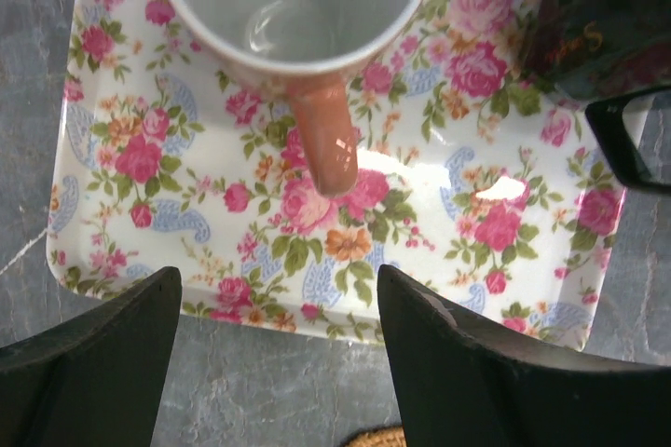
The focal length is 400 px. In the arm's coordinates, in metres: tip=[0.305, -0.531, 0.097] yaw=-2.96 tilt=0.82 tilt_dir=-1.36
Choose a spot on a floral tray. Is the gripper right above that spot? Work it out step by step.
Floral tray: pixel (114, 233)
Spot straight below the gripper: (282, 250)
Gap right in the image ≈ -0.094 m
Gap up in the image ≈ 0.009 m
Image right, in the arm's axes = (cos(yaw), sin(yaw)) = (cos(-2.96), sin(-2.96)) = (-0.984, -0.181)
Image up, in the arm's axes = (-sin(yaw), cos(yaw)) = (0.181, -0.984)
Move = gap right * image right + gap up * image up = -0.094 * (-0.984, -0.181) + 0.009 * (0.181, -0.984) = (0.094, 0.008) m
New position = tip + move = (0.305, -0.531) + (0.094, 0.008) = (0.399, -0.523) m
Distance to move = sqrt(0.094^2 + 0.008^2) = 0.094 m
Lined up (within 0.02 m)? 0.094 >= 0.02, so no
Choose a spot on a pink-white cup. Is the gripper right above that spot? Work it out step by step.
Pink-white cup: pixel (291, 37)
Spot straight below the gripper: (282, 250)
Gap right in the image ≈ 0.006 m
Gap up in the image ≈ 0.114 m
Image right, in the arm's axes = (cos(yaw), sin(yaw)) = (cos(-2.96), sin(-2.96)) = (-0.984, -0.181)
Image up, in the arm's axes = (-sin(yaw), cos(yaw)) = (0.181, -0.984)
Move = gap right * image right + gap up * image up = 0.006 * (-0.984, -0.181) + 0.114 * (0.181, -0.984) = (0.015, -0.113) m
New position = tip + move = (0.305, -0.531) + (0.015, -0.113) = (0.320, -0.644) m
Distance to move = sqrt(0.015^2 + (-0.113)^2) = 0.114 m
Lined up (within 0.02 m)? 0.114 >= 0.02, so no
